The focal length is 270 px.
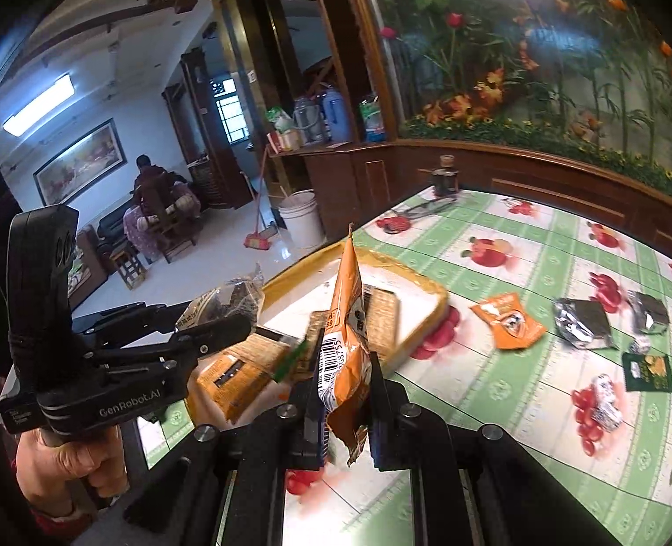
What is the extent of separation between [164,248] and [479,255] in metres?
3.319

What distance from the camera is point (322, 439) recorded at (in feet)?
0.225

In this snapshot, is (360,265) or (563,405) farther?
(360,265)

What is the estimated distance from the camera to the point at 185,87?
2594 millimetres

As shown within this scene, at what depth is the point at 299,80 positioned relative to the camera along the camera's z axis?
5.885 ft

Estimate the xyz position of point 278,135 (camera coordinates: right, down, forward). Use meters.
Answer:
(-0.428, -1.026, 1.800)

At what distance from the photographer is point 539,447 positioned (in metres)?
0.143

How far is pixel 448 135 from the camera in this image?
3.663ft

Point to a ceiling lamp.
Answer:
(39,104)

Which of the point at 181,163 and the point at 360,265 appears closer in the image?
the point at 360,265

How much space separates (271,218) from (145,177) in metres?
1.540

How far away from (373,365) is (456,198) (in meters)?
0.515

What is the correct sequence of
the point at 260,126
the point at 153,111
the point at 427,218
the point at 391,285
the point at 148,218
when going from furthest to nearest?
the point at 153,111 > the point at 148,218 > the point at 260,126 > the point at 427,218 > the point at 391,285

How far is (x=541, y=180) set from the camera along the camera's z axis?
2.832ft

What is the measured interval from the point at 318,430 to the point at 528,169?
4.136 ft

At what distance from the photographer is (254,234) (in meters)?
2.358

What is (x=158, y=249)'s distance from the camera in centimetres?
272.1

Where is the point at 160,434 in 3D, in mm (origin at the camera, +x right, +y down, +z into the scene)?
(-218, 192, 235)
